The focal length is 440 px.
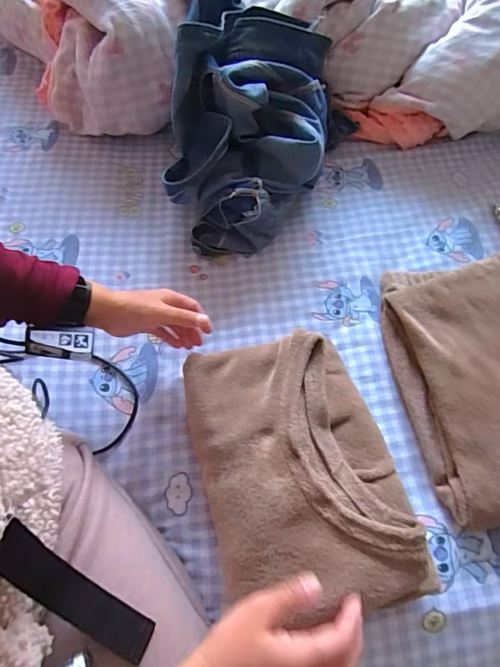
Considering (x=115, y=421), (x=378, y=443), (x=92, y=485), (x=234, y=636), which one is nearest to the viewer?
(x=234, y=636)

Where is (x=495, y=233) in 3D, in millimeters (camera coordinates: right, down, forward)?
(430, -181, 763)

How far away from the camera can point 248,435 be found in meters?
0.518

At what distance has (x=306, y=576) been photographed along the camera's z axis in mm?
421

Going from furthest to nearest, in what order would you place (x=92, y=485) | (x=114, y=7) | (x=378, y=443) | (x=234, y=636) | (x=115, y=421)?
(x=114, y=7) > (x=115, y=421) > (x=378, y=443) > (x=92, y=485) > (x=234, y=636)

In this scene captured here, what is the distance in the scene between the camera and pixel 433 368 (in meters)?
0.604

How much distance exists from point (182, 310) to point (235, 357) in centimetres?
9.3

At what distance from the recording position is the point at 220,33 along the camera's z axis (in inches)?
24.62

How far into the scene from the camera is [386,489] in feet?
1.719

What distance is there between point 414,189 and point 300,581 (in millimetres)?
680

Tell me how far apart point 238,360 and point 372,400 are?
0.667 ft

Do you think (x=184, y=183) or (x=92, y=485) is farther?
(x=184, y=183)

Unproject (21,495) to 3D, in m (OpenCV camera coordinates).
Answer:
(-0.155, 0.106, 0.305)

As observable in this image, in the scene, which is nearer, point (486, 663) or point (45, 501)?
point (45, 501)

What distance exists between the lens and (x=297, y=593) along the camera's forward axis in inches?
16.06

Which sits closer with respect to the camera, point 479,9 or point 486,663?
point 486,663

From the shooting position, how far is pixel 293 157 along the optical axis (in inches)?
26.47

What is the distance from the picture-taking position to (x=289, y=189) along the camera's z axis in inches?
27.48

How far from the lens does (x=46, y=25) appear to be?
781 millimetres

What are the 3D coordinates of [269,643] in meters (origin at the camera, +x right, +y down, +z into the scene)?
(0.014, 0.239, 0.379)

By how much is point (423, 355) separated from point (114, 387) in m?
0.431

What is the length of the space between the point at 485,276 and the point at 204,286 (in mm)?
428

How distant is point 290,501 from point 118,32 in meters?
0.773
